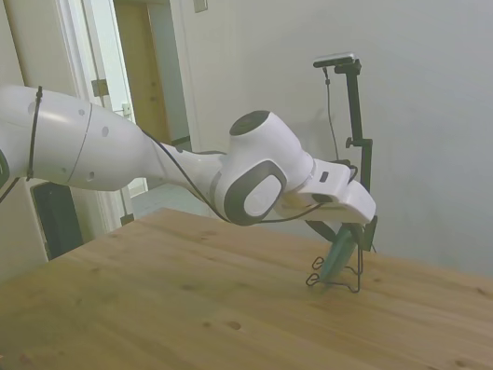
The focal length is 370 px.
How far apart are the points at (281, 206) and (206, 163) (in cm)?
18.6
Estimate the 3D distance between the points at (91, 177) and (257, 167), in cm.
23.4
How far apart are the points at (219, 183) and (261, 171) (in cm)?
6.7
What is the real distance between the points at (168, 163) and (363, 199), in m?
0.320
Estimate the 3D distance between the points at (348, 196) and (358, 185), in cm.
2.7
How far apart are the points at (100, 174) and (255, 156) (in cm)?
22.7
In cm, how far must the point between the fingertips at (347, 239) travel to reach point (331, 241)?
3.2
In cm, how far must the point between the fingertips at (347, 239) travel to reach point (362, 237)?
4.5
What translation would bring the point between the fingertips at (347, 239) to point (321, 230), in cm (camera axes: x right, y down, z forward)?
-5.0, -1.9, -0.1
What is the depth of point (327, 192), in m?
0.571
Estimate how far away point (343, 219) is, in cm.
63.0
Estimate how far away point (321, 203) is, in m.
0.602
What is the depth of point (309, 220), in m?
0.711
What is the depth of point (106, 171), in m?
0.436
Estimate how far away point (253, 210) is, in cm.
54.2
